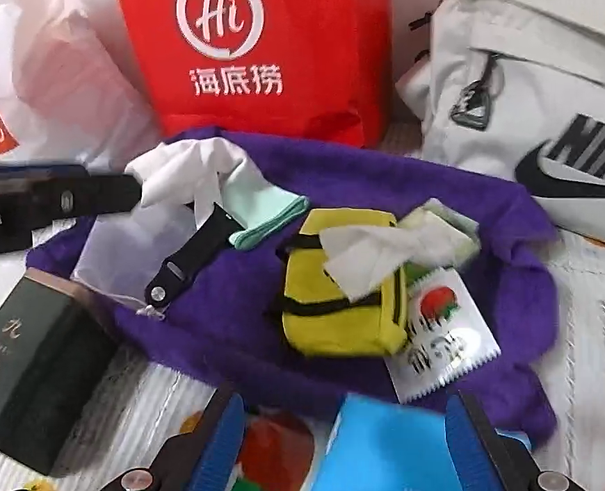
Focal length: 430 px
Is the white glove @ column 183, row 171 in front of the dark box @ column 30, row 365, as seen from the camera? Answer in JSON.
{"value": false}

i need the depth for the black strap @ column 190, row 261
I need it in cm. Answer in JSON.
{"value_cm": 31.9}

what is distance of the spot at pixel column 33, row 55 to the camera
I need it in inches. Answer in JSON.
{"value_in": 12.8}

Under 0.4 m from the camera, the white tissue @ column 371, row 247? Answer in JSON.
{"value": true}

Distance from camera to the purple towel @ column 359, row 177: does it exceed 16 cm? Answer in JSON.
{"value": true}

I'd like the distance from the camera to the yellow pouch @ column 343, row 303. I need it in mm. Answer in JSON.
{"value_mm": 243}

